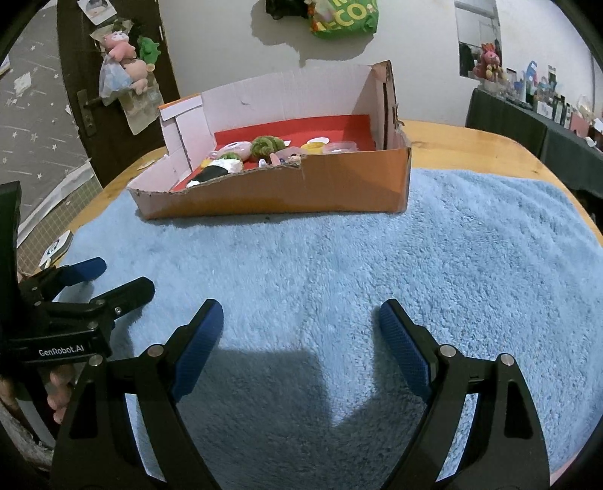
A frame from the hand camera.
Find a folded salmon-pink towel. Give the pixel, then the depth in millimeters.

This photo doesn't show any folded salmon-pink towel.

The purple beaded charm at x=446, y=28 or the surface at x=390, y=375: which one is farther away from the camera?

I don't see a purple beaded charm.

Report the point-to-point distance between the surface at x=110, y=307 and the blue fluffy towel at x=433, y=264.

About 204 mm apart.

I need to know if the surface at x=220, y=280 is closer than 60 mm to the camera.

No

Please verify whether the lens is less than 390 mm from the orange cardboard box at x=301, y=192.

Yes

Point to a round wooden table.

x=470, y=151

